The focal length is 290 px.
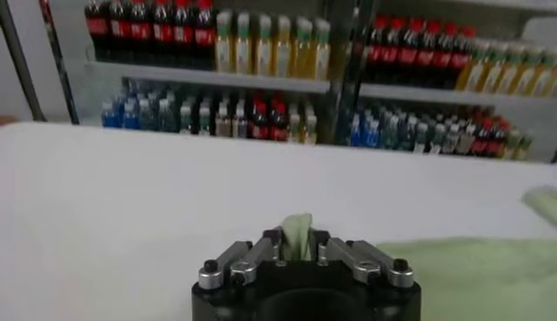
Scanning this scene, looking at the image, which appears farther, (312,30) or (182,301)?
(312,30)

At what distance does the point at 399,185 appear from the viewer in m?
0.373

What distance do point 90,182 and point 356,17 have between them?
894 mm

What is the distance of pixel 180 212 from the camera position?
285 millimetres

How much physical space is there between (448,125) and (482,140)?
15.7 centimetres

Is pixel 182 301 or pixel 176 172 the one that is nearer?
pixel 182 301

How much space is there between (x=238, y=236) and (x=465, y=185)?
0.322m

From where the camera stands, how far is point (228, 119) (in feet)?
3.725

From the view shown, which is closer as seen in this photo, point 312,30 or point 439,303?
point 439,303

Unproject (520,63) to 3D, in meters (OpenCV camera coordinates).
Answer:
(0.946, -0.397, 1.110)

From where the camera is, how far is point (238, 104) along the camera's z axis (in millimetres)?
1202

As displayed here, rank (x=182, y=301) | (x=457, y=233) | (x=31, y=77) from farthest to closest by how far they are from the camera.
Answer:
(x=31, y=77) > (x=457, y=233) > (x=182, y=301)

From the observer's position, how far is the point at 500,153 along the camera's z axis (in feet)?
4.149

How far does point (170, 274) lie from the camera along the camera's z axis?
0.732 ft

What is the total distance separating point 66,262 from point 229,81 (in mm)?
925

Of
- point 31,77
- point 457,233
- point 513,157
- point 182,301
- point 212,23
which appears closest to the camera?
point 182,301

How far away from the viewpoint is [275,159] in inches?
15.64

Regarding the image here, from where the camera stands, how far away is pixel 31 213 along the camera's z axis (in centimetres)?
26.0

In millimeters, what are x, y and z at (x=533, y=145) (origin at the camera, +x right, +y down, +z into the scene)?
(1168, -92, 1305)

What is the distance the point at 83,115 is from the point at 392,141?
47.76 inches

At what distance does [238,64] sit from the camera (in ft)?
3.449

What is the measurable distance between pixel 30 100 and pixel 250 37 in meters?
1.497

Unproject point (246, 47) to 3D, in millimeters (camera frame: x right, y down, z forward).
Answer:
(-115, -420, 1026)
